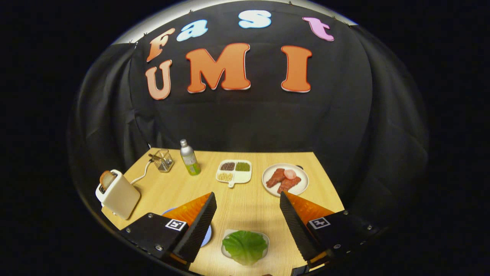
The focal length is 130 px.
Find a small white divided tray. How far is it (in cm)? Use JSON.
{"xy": [242, 176], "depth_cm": 53.2}
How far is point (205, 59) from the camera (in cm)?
42.5
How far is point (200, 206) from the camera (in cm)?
10.3
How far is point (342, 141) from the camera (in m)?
0.558
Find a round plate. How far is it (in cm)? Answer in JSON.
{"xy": [298, 189], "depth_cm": 43.8}
